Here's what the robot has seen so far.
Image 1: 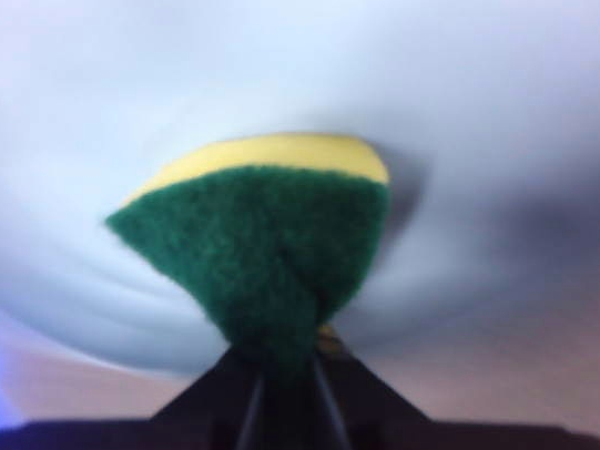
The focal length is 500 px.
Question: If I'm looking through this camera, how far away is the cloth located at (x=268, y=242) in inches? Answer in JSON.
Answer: {"answer_in": 4.6}

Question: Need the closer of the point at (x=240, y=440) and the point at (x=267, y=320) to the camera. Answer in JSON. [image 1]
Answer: {"answer": "point at (x=240, y=440)"}

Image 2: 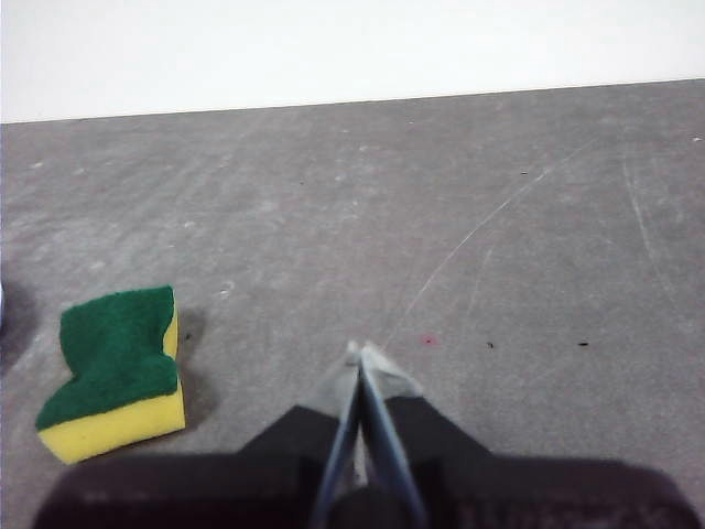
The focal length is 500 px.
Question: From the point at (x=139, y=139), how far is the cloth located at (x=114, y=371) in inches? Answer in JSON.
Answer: {"answer_in": 20.7}

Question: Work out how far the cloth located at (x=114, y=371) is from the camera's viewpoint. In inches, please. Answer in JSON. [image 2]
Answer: {"answer_in": 10.3}

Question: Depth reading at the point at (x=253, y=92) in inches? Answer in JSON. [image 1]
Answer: {"answer_in": 5.8}

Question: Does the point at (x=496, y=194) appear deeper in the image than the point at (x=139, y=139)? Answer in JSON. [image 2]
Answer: {"answer": false}

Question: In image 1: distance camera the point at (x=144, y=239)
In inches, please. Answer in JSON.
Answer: {"answer_in": 5.1}

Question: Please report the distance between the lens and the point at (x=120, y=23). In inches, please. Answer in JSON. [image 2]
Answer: {"answer_in": 29.0}

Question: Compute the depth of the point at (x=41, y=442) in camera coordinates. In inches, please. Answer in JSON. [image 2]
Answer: {"answer_in": 10.7}

